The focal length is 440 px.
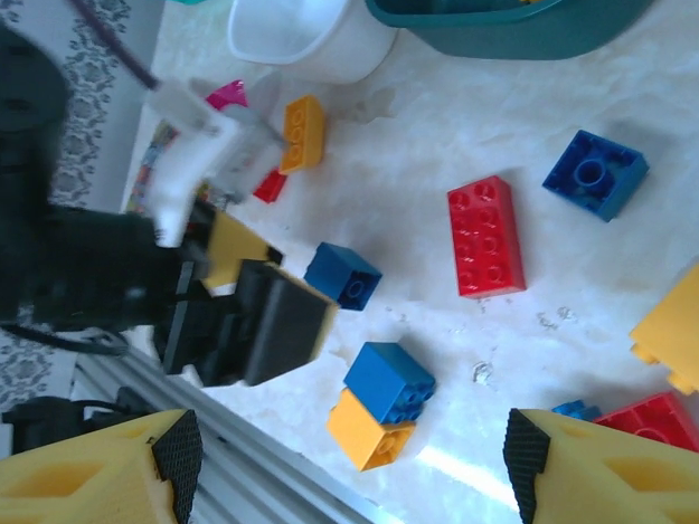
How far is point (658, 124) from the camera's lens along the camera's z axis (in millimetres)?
208

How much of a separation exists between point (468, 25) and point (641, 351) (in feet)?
0.558

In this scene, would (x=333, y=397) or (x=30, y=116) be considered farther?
(x=333, y=397)

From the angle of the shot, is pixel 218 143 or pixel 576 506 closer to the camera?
pixel 576 506

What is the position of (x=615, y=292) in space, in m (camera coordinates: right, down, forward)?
(0.128, 0.015, 0.209)

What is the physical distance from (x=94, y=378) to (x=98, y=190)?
30.0 centimetres

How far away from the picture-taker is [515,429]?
88 millimetres

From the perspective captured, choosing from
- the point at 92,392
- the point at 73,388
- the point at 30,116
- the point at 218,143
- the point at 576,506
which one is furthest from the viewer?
the point at 73,388

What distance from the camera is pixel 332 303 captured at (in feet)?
0.771

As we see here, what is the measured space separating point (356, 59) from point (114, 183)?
1.878 feet

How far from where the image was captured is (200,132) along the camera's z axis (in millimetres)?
210

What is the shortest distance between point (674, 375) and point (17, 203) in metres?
0.249

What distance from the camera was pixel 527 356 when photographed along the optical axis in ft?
0.764

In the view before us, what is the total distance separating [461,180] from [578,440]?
0.731 ft

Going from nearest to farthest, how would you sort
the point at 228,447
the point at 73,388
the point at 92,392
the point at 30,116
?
the point at 30,116
the point at 228,447
the point at 92,392
the point at 73,388

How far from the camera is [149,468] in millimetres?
71

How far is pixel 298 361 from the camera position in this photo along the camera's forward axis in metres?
0.232

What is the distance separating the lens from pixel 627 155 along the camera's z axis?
0.195 metres

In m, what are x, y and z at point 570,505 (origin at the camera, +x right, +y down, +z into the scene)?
(0.035, 0.038, 0.068)

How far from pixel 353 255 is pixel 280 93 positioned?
21.3cm

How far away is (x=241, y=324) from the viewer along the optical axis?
0.213 m

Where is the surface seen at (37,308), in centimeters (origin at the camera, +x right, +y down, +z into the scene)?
(-13.3, 2.0, 18.6)

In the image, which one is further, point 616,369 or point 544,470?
point 616,369
